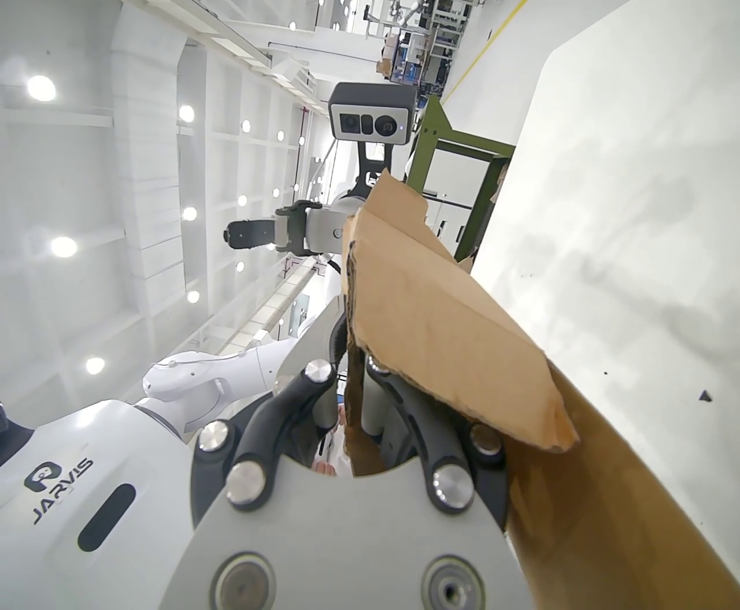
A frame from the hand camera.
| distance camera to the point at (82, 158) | 279.4 cm |
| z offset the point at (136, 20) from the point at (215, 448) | 252.1 cm |
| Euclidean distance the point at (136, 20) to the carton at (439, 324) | 466.7 cm |
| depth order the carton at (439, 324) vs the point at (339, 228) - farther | the point at (339, 228) |
